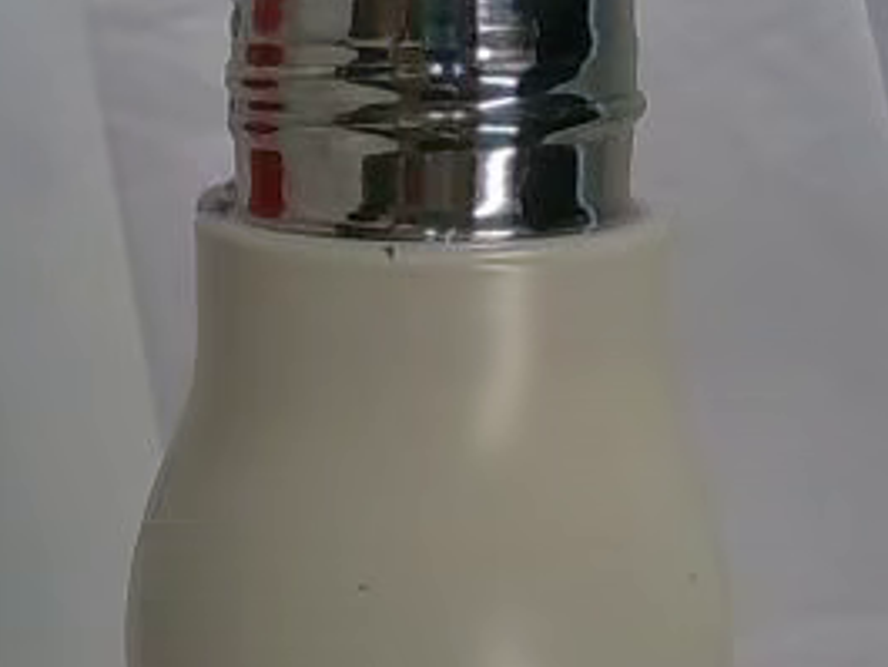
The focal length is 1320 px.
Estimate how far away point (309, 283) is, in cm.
12.3
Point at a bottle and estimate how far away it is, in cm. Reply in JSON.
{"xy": [430, 635], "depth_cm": 12.6}
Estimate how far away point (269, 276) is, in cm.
12.5
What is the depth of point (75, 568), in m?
0.423
